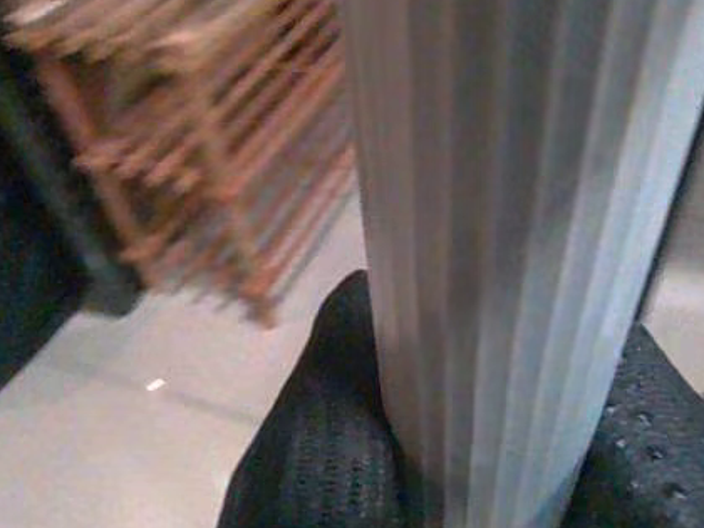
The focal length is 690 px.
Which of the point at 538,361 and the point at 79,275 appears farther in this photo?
the point at 79,275

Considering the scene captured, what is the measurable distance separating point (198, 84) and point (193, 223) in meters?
0.419

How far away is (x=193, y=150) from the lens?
888mm

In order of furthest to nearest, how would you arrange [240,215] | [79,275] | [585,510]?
1. [79,275]
2. [240,215]
3. [585,510]

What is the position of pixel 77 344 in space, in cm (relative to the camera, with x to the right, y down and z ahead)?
(-39.2, 11.5, 101.9)

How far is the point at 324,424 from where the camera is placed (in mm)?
65

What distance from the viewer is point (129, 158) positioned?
872mm

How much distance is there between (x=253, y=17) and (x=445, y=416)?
748 millimetres

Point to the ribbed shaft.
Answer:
(535, 188)

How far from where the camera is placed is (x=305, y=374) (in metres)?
0.071

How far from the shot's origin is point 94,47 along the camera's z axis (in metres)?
0.768

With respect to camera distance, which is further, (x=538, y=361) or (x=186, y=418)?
(x=186, y=418)

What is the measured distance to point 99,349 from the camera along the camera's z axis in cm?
100.5

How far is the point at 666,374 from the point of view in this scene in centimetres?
6.5

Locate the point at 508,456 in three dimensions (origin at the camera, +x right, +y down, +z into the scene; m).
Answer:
(0.014, 0.017, 0.062)

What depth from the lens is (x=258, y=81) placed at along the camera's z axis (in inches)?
38.69

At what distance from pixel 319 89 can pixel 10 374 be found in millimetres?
577
